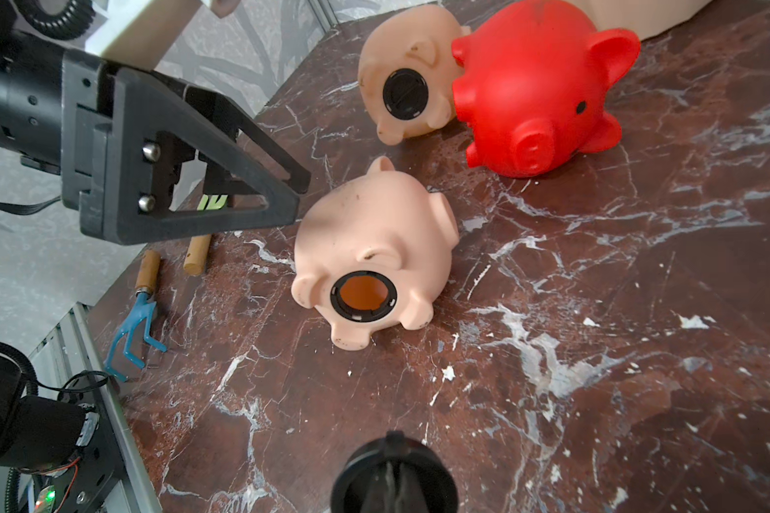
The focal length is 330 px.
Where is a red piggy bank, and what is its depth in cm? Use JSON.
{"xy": [541, 65], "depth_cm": 21.6}
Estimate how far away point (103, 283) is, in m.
0.61
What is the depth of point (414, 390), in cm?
24.0
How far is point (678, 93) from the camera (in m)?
0.26
